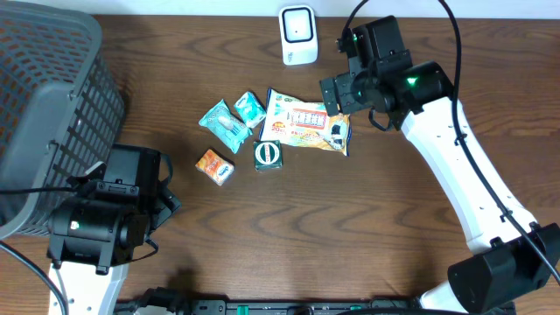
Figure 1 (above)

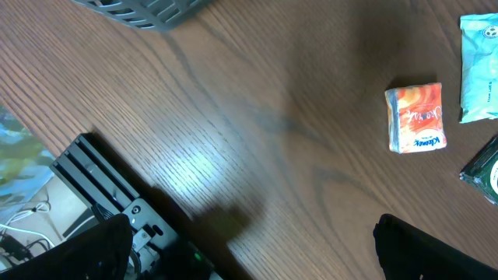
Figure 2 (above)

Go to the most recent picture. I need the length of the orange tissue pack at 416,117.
I make the orange tissue pack at 416,117 about 0.073 meters.
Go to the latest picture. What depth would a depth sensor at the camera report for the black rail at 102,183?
That's 0.309 meters.
